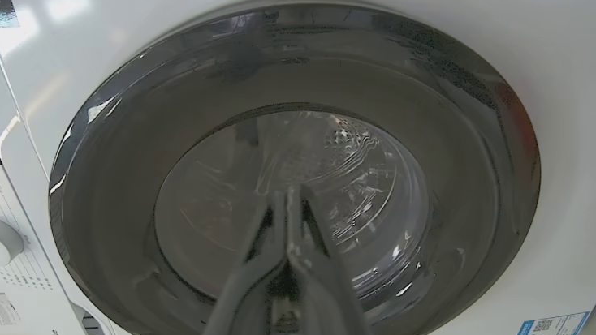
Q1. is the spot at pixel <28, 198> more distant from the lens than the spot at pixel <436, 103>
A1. yes

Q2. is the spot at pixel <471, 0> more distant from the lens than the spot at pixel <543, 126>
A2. no

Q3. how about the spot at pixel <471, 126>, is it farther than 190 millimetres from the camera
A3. yes

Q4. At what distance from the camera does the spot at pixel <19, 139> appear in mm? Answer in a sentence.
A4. The camera is separated from the spot at pixel <19, 139> by 326 millimetres.

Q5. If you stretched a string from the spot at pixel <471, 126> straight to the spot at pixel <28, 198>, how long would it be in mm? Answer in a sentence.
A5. Measured in 3D, the distance from the spot at pixel <471, 126> to the spot at pixel <28, 198> is 381 millimetres.

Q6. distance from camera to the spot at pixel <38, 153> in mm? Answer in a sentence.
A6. Looking through the camera, the spot at pixel <38, 153> is about 333 millimetres away.

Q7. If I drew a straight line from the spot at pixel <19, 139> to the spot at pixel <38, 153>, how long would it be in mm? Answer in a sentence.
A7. The vector from the spot at pixel <19, 139> to the spot at pixel <38, 153> has a length of 18 millimetres.

